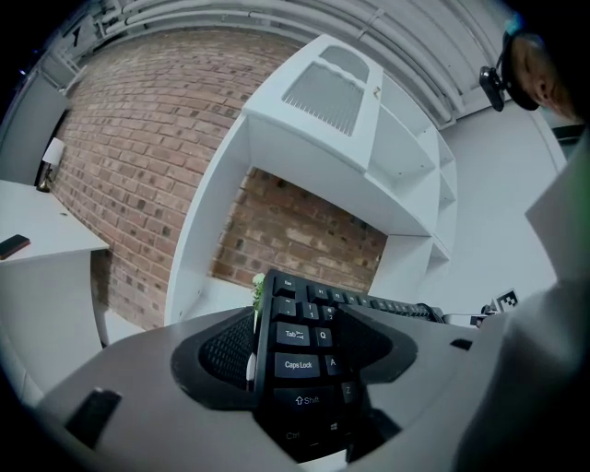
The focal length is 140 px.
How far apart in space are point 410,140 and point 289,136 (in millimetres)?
495

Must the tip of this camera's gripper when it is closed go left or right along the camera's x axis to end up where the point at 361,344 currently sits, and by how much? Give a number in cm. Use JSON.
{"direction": "right", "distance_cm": 2.9}

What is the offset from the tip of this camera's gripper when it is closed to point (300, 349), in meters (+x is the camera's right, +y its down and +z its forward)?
(-0.005, 0.017, -0.038)

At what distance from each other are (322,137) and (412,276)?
55.9 cm

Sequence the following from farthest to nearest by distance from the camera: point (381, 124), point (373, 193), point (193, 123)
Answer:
point (193, 123), point (381, 124), point (373, 193)

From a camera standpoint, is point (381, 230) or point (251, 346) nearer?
point (251, 346)

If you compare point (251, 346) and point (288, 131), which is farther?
point (288, 131)

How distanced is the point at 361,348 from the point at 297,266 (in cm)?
52.9

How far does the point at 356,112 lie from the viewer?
27.2 cm

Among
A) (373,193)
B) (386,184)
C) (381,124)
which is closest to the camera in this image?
(373,193)

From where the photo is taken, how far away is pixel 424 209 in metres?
0.450

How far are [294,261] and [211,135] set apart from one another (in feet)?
2.120

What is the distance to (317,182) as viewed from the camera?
412 millimetres

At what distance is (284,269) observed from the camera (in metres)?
0.569

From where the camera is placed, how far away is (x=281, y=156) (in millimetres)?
339

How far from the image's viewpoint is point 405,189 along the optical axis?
56.5cm

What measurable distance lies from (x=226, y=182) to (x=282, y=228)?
0.981ft

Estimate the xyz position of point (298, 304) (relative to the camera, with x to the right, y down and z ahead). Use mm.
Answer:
(2, 50, 95)

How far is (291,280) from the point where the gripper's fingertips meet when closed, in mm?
22

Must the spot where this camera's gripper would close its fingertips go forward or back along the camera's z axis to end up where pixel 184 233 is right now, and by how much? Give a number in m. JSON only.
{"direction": "forward", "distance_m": 0.097}

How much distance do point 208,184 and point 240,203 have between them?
11.79 inches

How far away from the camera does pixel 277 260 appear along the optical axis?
0.559 meters

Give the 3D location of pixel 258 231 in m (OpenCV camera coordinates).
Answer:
(-0.145, -0.018, 0.534)

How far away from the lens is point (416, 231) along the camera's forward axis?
43.0 centimetres

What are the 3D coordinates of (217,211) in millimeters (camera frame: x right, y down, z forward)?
(-196, -63, 319)

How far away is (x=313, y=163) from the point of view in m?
0.324
